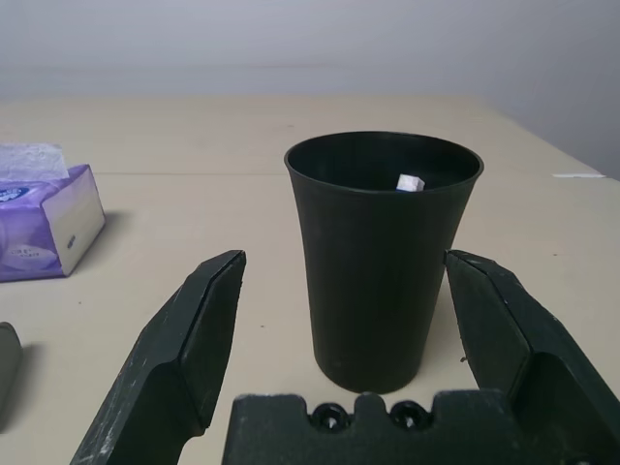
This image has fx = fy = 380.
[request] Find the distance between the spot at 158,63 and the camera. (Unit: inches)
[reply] Approximately 45.0 inches.
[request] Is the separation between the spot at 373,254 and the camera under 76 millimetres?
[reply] No.
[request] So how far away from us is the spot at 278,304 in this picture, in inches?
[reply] Approximately 10.5 inches.
